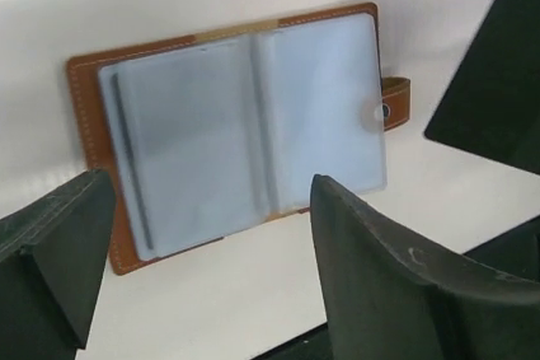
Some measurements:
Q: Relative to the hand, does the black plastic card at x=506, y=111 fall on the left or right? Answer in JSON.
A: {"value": "right"}
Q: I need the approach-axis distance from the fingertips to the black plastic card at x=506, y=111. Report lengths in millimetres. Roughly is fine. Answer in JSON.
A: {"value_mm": 41}
